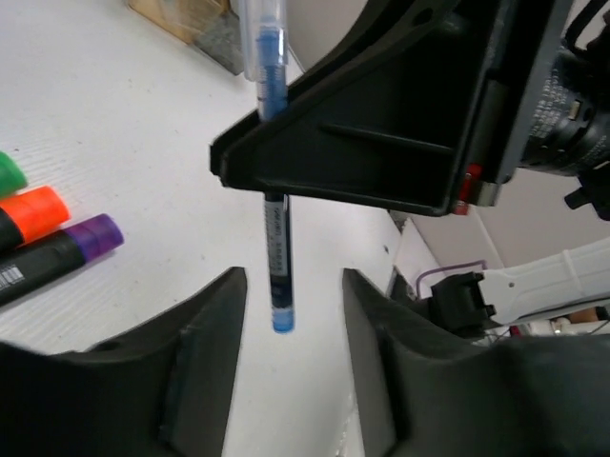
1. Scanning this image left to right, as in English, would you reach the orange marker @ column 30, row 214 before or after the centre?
before
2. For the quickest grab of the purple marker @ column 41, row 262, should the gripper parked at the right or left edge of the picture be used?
left
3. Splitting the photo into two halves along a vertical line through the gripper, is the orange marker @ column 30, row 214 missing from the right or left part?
right
